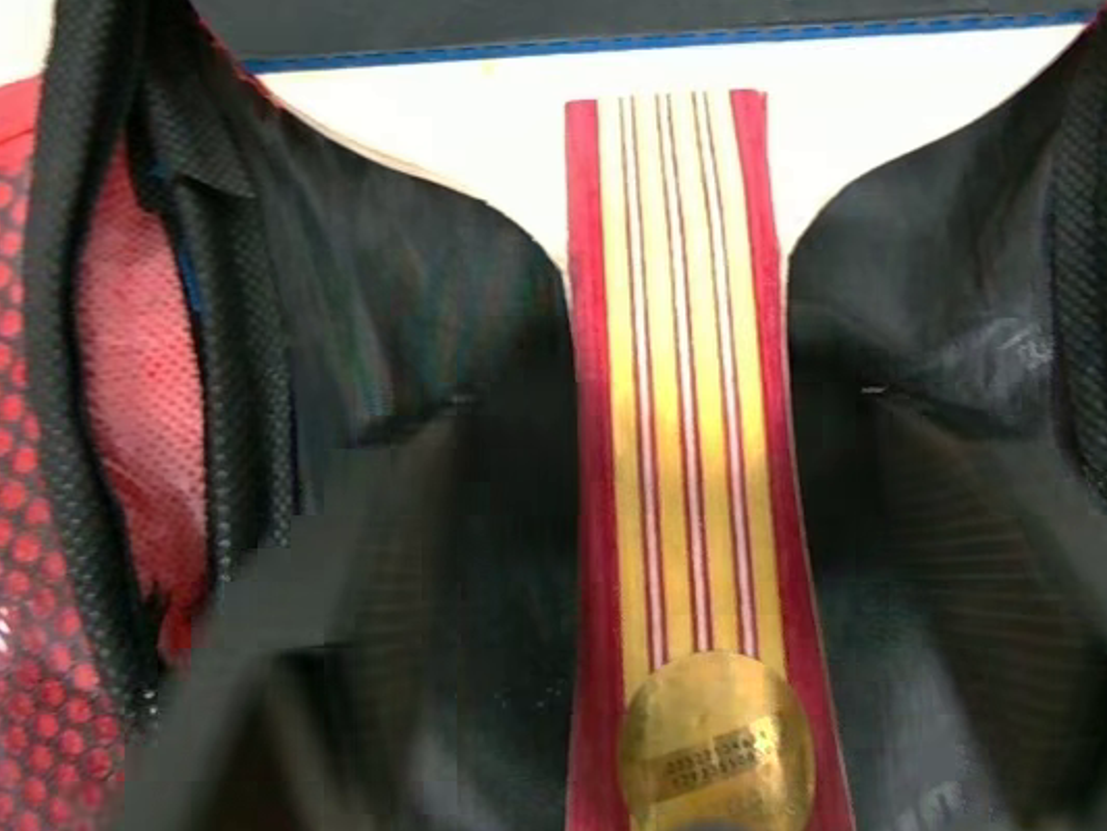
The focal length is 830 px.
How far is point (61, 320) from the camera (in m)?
0.11
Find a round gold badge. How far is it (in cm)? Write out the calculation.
Position in the image: (717, 763)
Edge pixels: (619, 749), (813, 749)
Apparent size = 813 - 619 = 194 px
Real size ≈ 2.0 cm
Distance = focal length × real size / apparent size = 830 × 2.0 / 194 = 8.6 cm
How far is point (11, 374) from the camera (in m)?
0.11
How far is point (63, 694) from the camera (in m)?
0.11
